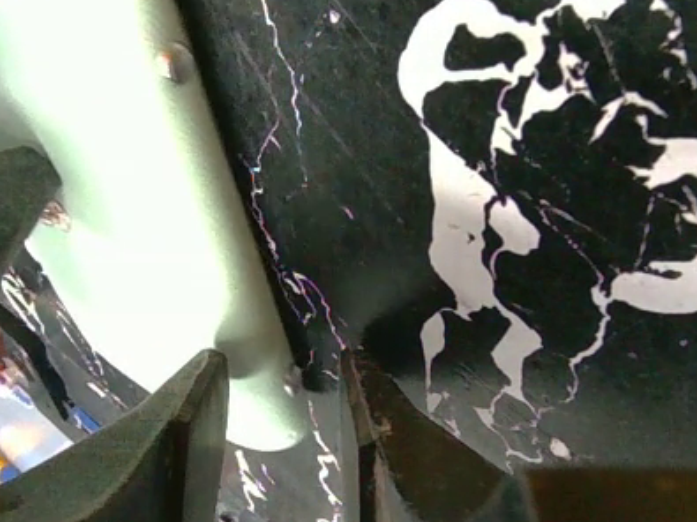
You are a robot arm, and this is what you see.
Find which of the surface at x=235, y=152 and the surface at x=519, y=122 lies farther from the camera.
surface at x=235, y=152
Find which of the surface at x=323, y=34 and the surface at x=413, y=328 lies farther from the camera.
surface at x=413, y=328
Find which of the surface at x=117, y=39 and the surface at x=643, y=242 lies farther from the camera.
surface at x=117, y=39
Give the 3D distance separating the surface at x=419, y=111 and the surface at x=323, y=34. (Unit: inches) Just the number.
0.7
Can you measure the surface at x=413, y=328 to the surface at x=235, y=152? (Unit: inches) Just the number.
1.7
Checking: how far is the surface at x=419, y=111 from my camera right now? (Unit: inches) Just the number.
3.9
